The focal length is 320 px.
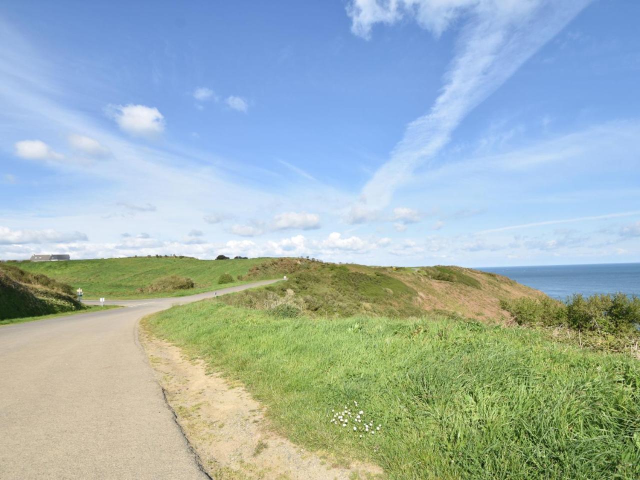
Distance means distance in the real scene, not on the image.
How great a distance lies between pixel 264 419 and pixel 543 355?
527 centimetres

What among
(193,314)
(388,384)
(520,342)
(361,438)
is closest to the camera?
(361,438)

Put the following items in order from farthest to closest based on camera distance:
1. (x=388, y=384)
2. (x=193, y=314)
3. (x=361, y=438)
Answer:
(x=193, y=314), (x=388, y=384), (x=361, y=438)

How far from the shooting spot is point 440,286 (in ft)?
180

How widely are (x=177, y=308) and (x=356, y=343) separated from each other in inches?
637

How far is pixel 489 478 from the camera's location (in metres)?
3.63

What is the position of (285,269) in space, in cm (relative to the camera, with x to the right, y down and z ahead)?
(-681, 573, 6319)

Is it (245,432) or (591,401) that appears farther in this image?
(245,432)

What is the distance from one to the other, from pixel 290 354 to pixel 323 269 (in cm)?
4655

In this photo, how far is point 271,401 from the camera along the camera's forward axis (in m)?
6.14

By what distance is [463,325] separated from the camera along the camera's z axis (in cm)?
893

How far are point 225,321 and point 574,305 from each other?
27.9m

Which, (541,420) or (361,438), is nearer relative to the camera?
(541,420)

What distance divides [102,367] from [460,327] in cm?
996

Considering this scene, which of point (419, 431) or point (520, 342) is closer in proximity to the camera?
point (419, 431)

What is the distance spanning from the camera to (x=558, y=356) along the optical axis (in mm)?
5988

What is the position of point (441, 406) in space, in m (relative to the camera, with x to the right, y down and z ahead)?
(1.79, 2.45, 4.75)

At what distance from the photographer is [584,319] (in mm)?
24359

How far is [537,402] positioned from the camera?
4.38 meters

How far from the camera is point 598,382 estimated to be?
4543 millimetres

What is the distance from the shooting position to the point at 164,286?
47844mm

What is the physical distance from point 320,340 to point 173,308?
51.6 ft

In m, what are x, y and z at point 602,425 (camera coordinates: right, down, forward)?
(3.43, 2.26, 3.92)
